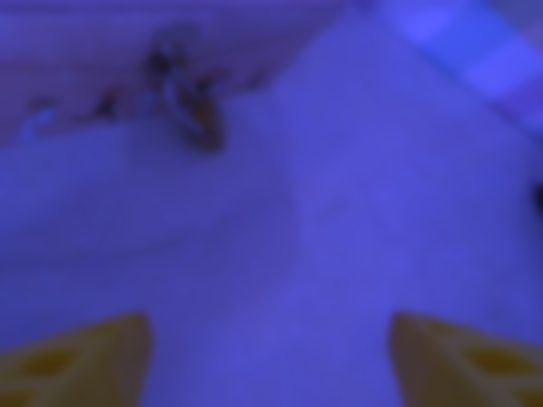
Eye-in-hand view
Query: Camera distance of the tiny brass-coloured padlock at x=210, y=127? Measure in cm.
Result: Its depth is about 19.7 centimetres.
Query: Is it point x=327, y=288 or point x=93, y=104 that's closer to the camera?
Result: Closer: point x=93, y=104
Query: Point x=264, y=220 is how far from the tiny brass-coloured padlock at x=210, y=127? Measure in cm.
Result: Somewhere around 7.1 centimetres.
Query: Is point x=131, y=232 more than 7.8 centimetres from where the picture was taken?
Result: Yes
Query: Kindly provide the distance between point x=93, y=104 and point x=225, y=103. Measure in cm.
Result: Around 9.6 centimetres.
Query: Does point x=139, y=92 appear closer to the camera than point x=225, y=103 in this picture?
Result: Yes
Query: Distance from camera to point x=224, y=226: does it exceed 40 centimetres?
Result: No
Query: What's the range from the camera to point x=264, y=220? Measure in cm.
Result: Maybe 22.5 centimetres.
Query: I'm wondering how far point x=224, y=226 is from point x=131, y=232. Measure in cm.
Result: Best guess: 5.5 centimetres.
